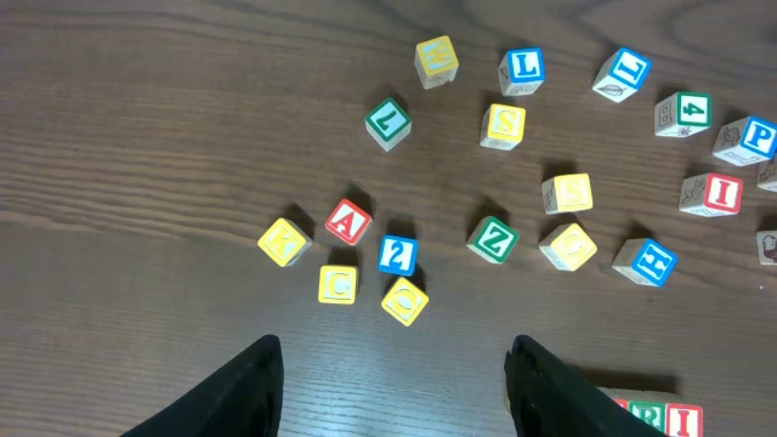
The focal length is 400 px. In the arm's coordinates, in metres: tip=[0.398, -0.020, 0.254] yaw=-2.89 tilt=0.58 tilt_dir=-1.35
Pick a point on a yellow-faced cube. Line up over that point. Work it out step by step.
Yellow-faced cube: at (406, 299)
Where the gripper would land: (384, 291)
Gap right in the picture: about 0.017 m
Gap up in the picture: about -0.004 m
Picture right, in the arm's axes = (cos(yaw), sin(yaw)) = (cos(-2.89), sin(-2.89)) = (-0.969, -0.249)
Picture up, in the arm's axes = (-sin(yaw), cos(yaw)) = (0.249, -0.969)
Move = gap right * picture right + gap up * picture up = 0.017 * (-0.969, -0.249) + (-0.004) * (0.249, -0.969) = (-0.017, 0.000) m
New position = tip + move = (0.398, -0.020) + (-0.017, 0.000) = (0.381, -0.020) m
Length of the move = sqrt((-0.017)^2 + 0.000^2) = 0.017 m
Lined up before the move (within 0.02 m)? 0.017 < 0.02, so yes
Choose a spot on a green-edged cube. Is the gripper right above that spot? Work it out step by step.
Green-edged cube: at (492, 242)
Where the gripper would land: (384, 291)
Gap right in the picture: about 0.090 m
Gap up in the picture: about 0.043 m
Picture right, in the arm's axes = (cos(yaw), sin(yaw)) = (cos(-2.89), sin(-2.89)) = (-0.969, -0.249)
Picture up, in the arm's axes = (-sin(yaw), cos(yaw)) = (0.249, -0.969)
Move = gap right * picture right + gap up * picture up = 0.090 * (-0.969, -0.249) + 0.043 * (0.249, -0.969) = (-0.077, -0.064) m
New position = tip + move = (0.398, -0.020) + (-0.077, -0.064) = (0.321, -0.084) m
Length of the move = sqrt((-0.077)^2 + (-0.064)^2) = 0.100 m
Lined up (within 0.02 m)? 0.100 >= 0.02, so no
